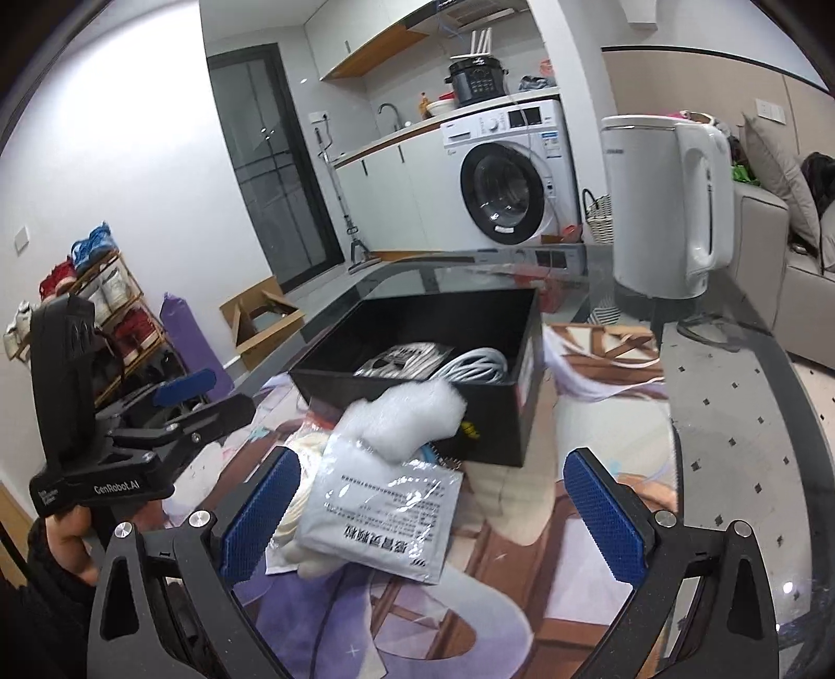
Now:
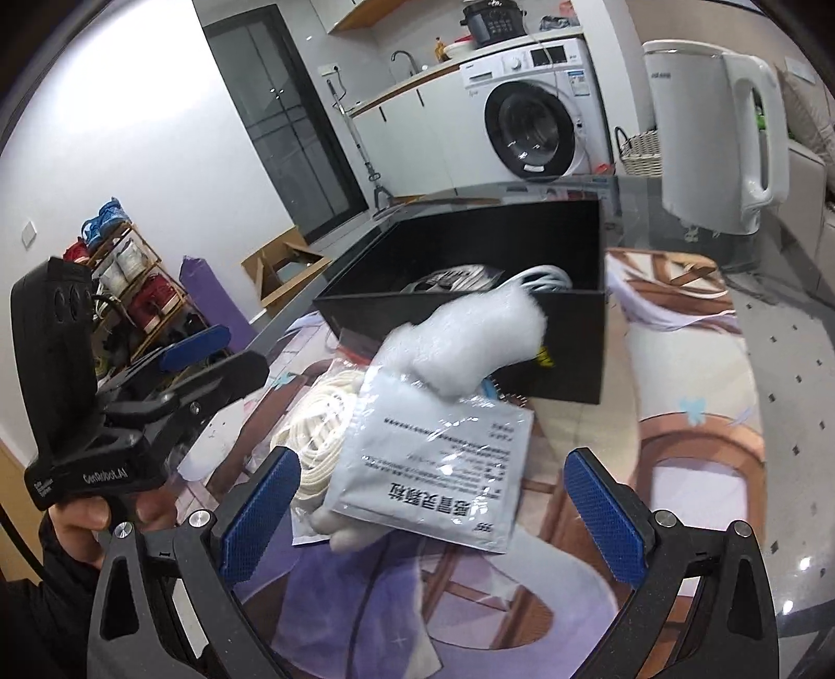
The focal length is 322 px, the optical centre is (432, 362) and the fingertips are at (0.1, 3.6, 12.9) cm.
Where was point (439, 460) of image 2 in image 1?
[383, 509]
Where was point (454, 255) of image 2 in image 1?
[410, 333]
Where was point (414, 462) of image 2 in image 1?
[364, 510]
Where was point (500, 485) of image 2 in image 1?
[432, 530]
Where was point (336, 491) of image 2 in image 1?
[303, 529]
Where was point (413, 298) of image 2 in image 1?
[368, 379]
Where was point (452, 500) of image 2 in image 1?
[393, 540]
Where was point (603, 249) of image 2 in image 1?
[535, 332]
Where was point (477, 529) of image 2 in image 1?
[414, 564]
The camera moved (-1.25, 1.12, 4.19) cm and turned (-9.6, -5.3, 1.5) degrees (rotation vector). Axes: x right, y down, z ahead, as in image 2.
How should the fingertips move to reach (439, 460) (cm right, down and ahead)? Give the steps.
Same point in image 1: (383, 509)
Lens distortion: too large to triangulate
Depth ≈ 13.3 cm
Right of the camera ≈ 0.3 cm
Down from the camera ≈ 4.2 cm
Offset = (right, down, depth) − fingertips = (0.3, 4.2, 13.3) − (0.1, 3.6, 12.9) = (0.2, 0.6, 0.4) cm
Between the fingers? yes
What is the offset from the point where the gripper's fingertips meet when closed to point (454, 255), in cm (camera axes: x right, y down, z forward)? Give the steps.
Same point in image 1: (410, 333)
Lens distortion: too large to triangulate
Depth ≈ 26.4 cm
Right of the camera ≈ 1.9 cm
Down from the camera ≈ -9.2 cm
Offset = (right, down, depth) − fingertips = (1.9, -9.2, 26.4) − (0.1, 3.6, 12.9) = (1.8, -12.8, 13.5) cm
Between the fingers? no
